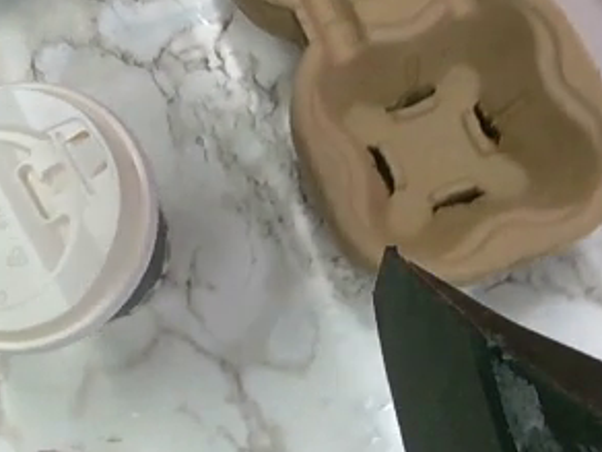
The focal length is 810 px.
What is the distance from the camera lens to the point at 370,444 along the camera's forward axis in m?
0.347

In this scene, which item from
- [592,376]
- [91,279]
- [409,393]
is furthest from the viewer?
[91,279]

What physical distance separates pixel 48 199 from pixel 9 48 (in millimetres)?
170

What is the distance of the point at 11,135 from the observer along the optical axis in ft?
0.805

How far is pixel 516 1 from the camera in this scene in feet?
0.992

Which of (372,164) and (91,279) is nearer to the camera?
(91,279)

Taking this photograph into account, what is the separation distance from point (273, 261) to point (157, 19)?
0.420ft

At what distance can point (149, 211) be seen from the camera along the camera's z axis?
253 mm

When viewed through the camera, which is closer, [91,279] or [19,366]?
[91,279]

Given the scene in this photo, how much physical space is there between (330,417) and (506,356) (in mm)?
254

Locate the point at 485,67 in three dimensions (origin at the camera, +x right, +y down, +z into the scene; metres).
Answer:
(0.072, -0.063, 0.330)

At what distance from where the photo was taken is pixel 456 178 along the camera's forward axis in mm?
333

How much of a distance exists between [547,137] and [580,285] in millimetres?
75

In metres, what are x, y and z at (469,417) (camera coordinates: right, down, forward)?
(0.021, 0.024, 0.109)

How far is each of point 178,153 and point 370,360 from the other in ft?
0.405

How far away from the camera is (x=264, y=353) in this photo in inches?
13.90

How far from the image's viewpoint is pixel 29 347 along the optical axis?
242 mm

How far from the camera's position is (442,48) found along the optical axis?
319 millimetres

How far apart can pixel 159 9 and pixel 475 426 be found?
313 mm

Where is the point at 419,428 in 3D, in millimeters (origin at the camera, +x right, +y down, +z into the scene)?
(18, 31, 131)

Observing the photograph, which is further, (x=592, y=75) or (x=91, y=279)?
(x=592, y=75)

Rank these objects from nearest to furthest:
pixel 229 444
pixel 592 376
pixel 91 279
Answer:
1. pixel 592 376
2. pixel 91 279
3. pixel 229 444

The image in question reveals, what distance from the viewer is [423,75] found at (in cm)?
32.7
